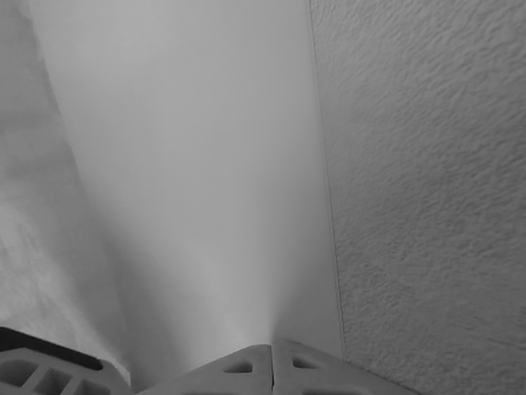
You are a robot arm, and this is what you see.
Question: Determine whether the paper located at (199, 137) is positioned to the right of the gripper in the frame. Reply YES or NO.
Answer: NO

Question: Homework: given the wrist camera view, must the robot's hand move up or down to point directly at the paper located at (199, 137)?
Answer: up

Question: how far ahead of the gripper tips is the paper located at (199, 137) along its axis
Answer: roughly 1.3 cm

